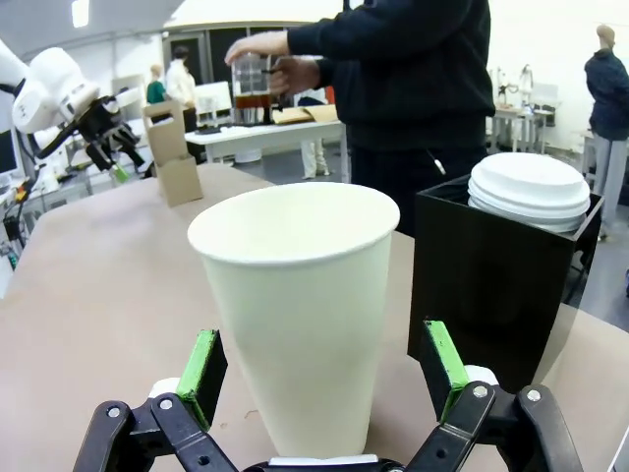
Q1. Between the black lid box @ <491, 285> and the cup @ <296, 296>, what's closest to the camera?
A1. the cup

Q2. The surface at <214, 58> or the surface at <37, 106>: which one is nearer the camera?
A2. the surface at <37, 106>

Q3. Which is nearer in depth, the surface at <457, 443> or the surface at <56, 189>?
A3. the surface at <457, 443>

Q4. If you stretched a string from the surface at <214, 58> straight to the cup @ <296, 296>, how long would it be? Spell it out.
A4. twenty-three feet

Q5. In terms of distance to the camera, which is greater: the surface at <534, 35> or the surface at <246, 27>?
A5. the surface at <246, 27>

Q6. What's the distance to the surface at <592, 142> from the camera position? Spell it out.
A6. eleven feet

